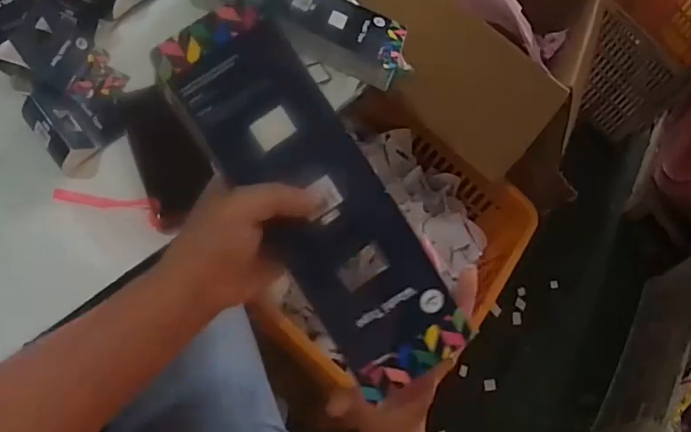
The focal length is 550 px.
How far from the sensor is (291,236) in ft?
1.144

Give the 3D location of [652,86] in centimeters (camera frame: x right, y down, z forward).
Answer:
(106.5, -38.2, 157.9)

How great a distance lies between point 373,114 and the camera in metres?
1.120

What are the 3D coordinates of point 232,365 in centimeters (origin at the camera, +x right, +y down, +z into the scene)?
(-10.4, 14.6, 51.0)

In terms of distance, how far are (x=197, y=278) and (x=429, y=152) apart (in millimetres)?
769

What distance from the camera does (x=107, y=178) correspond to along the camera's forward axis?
1.663ft

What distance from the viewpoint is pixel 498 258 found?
3.175 feet

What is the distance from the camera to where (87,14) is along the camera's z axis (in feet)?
1.780

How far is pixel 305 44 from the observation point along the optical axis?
24.34 inches

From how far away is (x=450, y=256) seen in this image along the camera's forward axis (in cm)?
97.0

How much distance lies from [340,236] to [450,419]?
967 mm

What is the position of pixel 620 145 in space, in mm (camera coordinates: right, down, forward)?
(946, -204, 1656)

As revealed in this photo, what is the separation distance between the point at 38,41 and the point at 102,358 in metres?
0.397

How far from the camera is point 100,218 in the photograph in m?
0.489

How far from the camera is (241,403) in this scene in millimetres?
497
